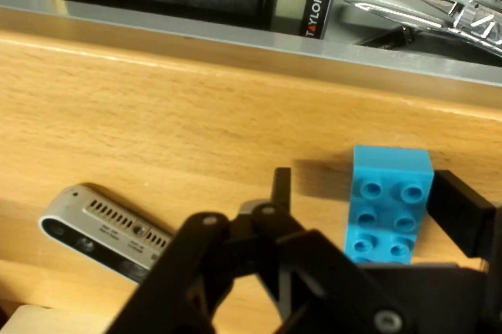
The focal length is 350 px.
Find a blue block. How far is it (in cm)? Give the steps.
Location: (388, 203)
Endpoints: (349, 202), (426, 210)
Apparent span = sqrt((426 - 349)^2 + (210 - 202)^2) = 77 px
Physical span: about 3.3 cm
Distance = focal length * physical span / apparent span = 350 * 3.3 / 77 = 15.0 cm
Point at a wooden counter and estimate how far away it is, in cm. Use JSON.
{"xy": [185, 132], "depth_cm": 17.0}
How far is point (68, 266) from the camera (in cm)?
23.8
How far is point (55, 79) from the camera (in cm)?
16.2
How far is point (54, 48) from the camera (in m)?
0.154
